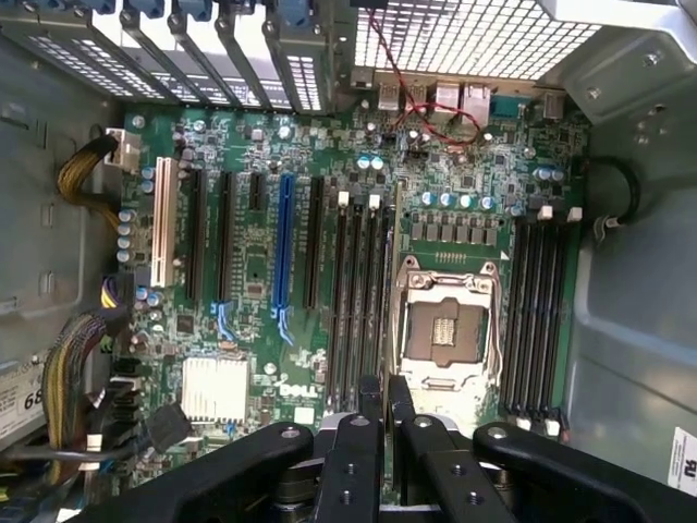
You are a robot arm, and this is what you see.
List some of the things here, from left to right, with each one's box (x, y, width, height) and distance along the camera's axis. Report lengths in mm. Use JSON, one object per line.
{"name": "black cable", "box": [1, 437, 149, 25], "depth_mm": 239}
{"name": "black cable", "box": [7, 475, 70, 25], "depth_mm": 243}
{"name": "multicolored cable bundle", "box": [41, 313, 66, 172], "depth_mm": 218}
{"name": "multicolored cable bundle", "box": [58, 135, 61, 95], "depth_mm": 223}
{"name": "black cable", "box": [88, 388, 37, 46], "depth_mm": 270}
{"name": "multicolored cable bundle", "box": [100, 277, 21, 31], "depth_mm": 261}
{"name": "green computer motherboard", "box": [114, 96, 473, 388], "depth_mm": 297}
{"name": "black cable", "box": [585, 156, 56, 70], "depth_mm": 244}

